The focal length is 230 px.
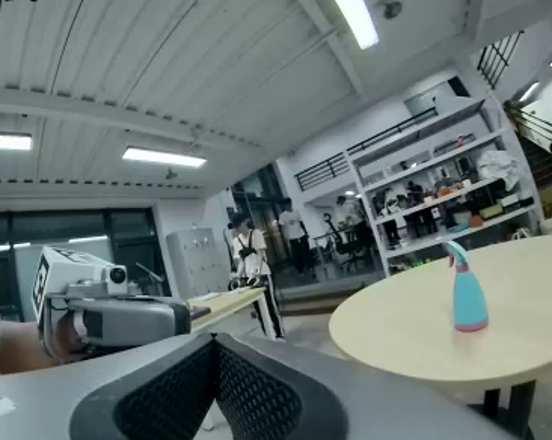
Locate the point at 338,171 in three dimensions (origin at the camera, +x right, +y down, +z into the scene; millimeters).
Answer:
(2075, -1583, 7551)

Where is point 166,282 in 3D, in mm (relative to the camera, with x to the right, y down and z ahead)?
(-2014, 1208, 3860)

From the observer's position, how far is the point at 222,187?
457.8cm

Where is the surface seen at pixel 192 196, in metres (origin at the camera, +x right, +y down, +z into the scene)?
(-1.795, -0.515, 4.685)

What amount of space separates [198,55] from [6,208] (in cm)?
346.6

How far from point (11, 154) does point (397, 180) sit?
465.0 centimetres

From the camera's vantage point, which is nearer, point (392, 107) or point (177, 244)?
point (177, 244)

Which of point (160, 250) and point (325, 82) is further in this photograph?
point (160, 250)

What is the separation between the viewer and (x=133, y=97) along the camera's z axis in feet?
5.889

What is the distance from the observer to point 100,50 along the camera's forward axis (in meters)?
1.177

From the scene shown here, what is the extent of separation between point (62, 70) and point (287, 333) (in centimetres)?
364.8

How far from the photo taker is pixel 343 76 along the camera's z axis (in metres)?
2.771

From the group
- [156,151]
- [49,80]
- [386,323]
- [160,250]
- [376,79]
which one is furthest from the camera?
[160,250]

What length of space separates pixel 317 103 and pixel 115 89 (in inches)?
106.09

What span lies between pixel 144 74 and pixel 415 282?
2464mm

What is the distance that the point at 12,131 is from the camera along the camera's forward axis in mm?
1225

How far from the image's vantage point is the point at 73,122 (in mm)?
1642

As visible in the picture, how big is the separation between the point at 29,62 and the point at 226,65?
69.45 inches

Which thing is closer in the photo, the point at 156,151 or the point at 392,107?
the point at 156,151

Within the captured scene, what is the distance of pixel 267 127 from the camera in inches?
135.54

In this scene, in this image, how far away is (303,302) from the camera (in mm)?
3482

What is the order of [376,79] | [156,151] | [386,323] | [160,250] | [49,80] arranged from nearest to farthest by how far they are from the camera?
1. [386,323]
2. [49,80]
3. [156,151]
4. [376,79]
5. [160,250]

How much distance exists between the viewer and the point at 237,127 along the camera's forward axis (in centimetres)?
313.4
